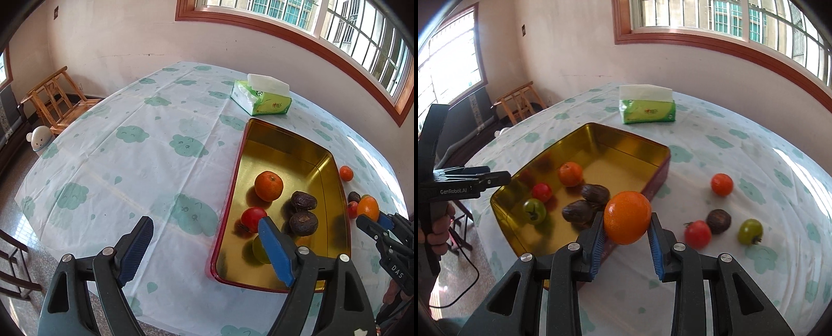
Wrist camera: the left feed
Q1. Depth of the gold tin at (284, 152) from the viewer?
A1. 27.3 centimeters

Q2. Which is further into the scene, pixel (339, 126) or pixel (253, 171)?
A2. Pixel (339, 126)

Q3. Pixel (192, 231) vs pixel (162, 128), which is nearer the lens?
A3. Pixel (192, 231)

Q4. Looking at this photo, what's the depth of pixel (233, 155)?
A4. 25.3 centimeters

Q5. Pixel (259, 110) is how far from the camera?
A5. 32.7 centimeters

